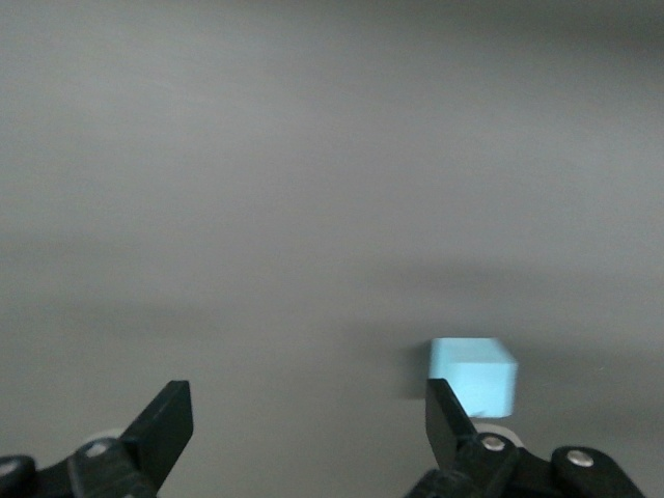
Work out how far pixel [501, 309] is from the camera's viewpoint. 0.434 m
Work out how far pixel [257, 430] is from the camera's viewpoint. 0.463 m
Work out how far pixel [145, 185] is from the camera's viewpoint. 0.407 m
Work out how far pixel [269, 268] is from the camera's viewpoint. 0.425 m
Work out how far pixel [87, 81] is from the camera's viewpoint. 0.387 m
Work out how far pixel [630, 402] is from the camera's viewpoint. 0.456 m
